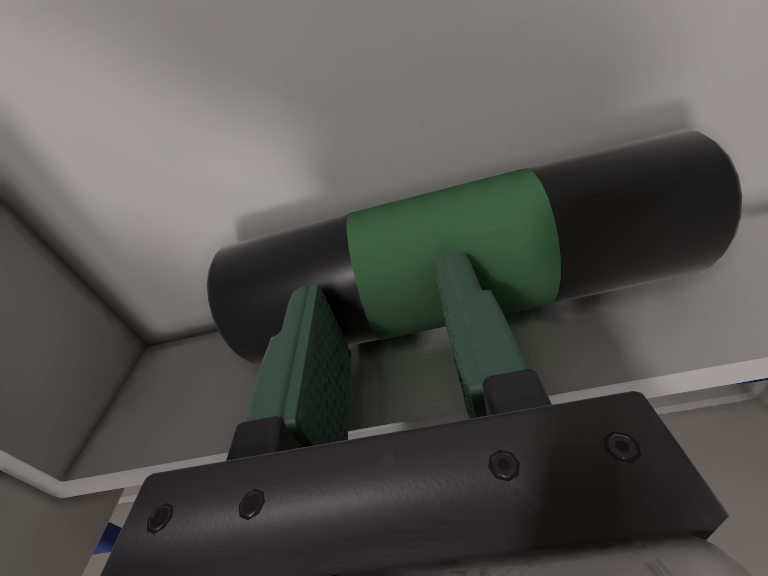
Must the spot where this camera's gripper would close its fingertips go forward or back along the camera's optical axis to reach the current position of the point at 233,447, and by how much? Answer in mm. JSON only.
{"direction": "back", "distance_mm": 53}

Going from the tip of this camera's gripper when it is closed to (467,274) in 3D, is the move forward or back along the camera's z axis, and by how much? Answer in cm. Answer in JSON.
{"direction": "back", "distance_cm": 2.6}

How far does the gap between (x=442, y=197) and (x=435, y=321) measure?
0.05m

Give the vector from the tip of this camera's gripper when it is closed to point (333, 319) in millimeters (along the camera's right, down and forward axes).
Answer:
(-20, 3, -1)

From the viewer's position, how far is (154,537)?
6.2cm

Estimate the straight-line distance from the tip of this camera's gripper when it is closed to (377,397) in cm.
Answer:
3.7

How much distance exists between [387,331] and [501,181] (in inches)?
2.75

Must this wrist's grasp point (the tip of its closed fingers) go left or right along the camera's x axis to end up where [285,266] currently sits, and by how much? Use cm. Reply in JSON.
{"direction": "left", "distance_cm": 3.8}

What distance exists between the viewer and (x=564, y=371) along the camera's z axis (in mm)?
130

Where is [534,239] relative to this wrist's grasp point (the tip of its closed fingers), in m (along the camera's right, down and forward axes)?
(0.049, -0.024, -0.012)

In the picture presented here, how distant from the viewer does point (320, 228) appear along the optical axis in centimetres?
13.7

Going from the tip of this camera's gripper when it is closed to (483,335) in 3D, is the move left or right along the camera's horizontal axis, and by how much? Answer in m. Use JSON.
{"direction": "right", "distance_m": 0.022}

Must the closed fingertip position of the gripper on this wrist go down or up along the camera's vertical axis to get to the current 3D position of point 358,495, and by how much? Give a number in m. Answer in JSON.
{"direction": "down", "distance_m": 0.026}

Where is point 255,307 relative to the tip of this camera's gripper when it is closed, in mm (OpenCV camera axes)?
(-49, -1, 1)

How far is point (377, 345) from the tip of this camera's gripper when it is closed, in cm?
3.7

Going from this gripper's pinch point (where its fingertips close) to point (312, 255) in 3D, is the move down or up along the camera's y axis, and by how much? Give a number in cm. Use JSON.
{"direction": "up", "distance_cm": 2.0}

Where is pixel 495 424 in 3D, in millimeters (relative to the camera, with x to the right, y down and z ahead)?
(19, 24, 62)

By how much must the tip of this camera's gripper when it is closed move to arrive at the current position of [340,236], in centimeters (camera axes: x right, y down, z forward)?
(-1.8, -2.7, 0.0)

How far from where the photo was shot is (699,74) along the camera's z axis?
0.13 metres

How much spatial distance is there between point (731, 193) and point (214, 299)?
177 mm
